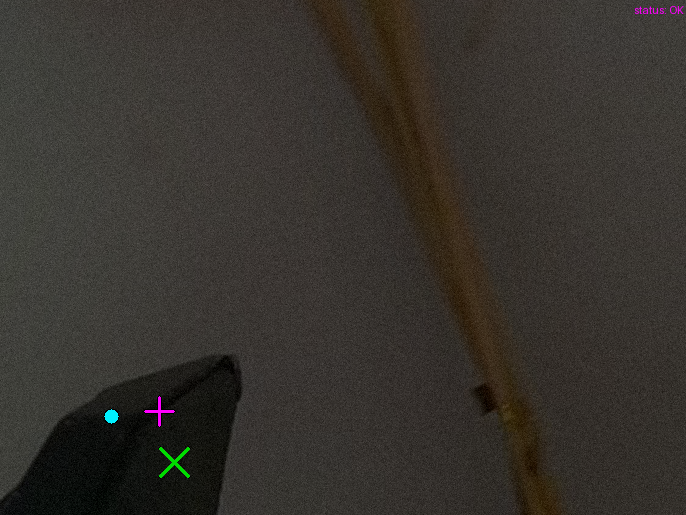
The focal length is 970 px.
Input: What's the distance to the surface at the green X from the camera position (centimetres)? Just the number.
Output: 8
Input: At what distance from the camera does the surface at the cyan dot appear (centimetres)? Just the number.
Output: 8
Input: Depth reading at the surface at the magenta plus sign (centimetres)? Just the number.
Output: 8
